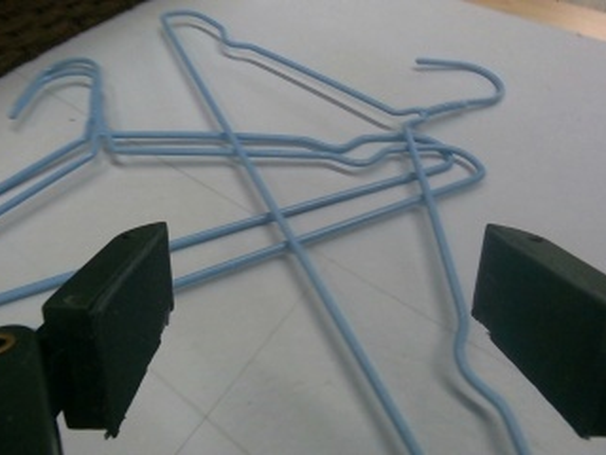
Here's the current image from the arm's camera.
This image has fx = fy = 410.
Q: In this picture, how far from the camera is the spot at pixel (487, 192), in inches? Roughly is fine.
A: 9 inches
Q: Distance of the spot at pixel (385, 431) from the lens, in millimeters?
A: 163 millimeters
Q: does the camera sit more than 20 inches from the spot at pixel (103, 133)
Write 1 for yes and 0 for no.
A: 0
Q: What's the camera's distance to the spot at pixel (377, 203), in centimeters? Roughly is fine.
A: 23 centimeters
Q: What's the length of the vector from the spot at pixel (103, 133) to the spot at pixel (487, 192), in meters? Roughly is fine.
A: 0.24 meters
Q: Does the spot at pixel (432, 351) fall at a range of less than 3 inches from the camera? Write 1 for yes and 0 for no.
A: 0
